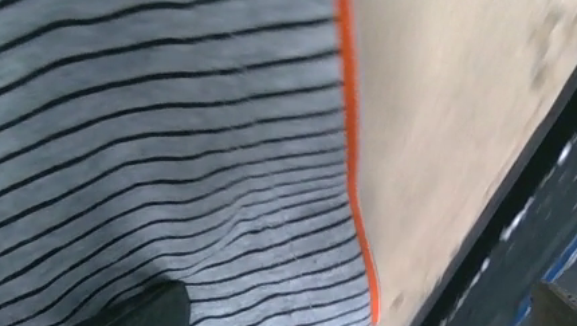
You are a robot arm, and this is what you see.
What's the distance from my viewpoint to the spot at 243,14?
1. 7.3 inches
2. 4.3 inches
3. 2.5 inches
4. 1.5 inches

2

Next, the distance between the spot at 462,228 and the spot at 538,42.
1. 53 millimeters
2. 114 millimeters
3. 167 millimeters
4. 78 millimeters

4

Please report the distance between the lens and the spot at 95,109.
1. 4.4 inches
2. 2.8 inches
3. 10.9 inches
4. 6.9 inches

1

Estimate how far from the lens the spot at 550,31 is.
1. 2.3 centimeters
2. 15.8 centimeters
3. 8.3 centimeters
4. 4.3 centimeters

2

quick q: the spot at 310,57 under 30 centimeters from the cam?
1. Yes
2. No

1

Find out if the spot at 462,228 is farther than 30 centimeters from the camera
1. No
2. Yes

1

